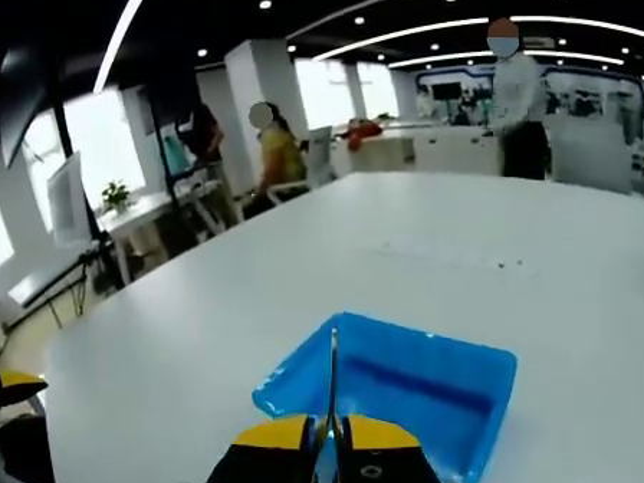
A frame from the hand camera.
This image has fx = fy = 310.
**Estimate the camera's range to the blue container at (393, 390). (Unit: cm) Tell me briefly.**
The depth is 23.6 centimetres.

**Estimate the camera's range to the spot at pixel (102, 457). (Unit: cm) Tell me briefly.**
The depth is 19.0 centimetres.

**Estimate the camera's range to the spot at pixel (268, 229). (Unit: cm) Tell me briefly.**
The depth is 73.5 centimetres.

**Estimate the camera's range to the spot at pixel (74, 381). (Unit: cm) Tell me briefly.**
The depth is 31.0 centimetres.

**Estimate the camera's range to the spot at pixel (125, 200). (Unit: cm) Tell me briefly.**
The depth is 259.1 centimetres.

**Estimate the camera's range to the spot at pixel (242, 233). (Unit: cm) Tell me briefly.**
The depth is 75.1 centimetres.

